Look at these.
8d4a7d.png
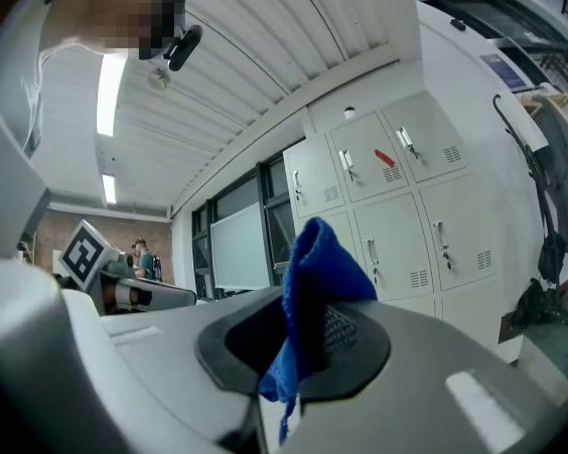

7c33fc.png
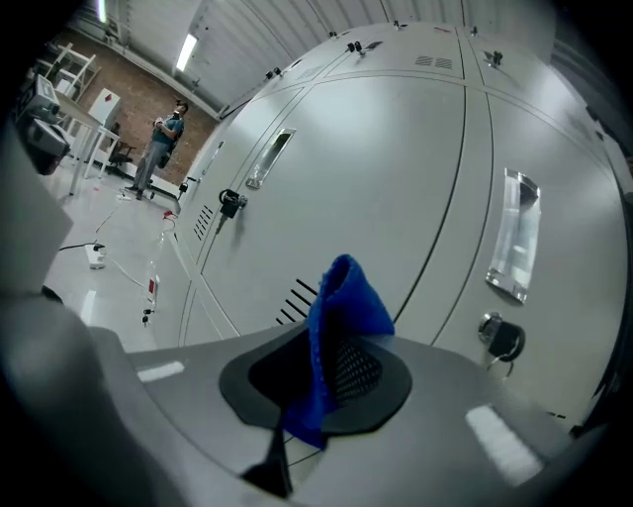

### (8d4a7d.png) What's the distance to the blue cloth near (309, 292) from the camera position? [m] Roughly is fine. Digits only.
0.1

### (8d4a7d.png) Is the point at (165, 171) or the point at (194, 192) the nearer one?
point at (165, 171)

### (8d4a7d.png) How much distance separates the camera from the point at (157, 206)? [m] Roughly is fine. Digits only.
3.2

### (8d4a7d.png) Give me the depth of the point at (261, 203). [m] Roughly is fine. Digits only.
2.0

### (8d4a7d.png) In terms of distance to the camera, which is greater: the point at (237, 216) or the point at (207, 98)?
point at (237, 216)

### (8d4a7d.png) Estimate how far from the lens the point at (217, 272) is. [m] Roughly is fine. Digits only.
2.7

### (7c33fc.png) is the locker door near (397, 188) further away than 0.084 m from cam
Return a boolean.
true

